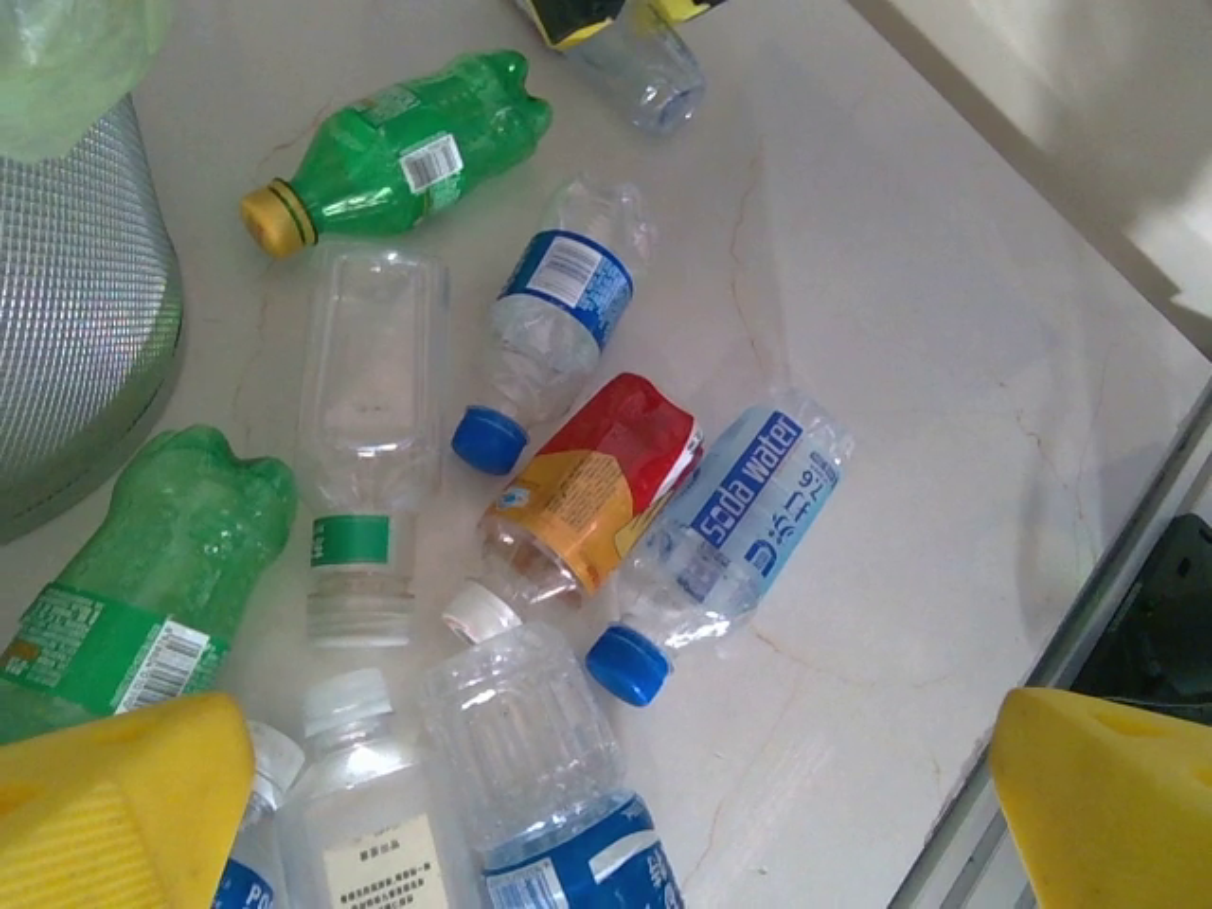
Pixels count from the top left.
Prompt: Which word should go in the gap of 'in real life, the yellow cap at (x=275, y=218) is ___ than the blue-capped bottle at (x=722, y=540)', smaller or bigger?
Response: Smaller

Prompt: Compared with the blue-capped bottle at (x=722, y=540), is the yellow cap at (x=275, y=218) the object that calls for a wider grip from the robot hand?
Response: No

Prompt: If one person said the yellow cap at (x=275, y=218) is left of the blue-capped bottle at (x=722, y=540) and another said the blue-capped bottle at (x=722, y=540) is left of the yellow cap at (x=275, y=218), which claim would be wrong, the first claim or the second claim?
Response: The second claim

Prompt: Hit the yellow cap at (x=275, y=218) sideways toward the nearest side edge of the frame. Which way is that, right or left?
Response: Left

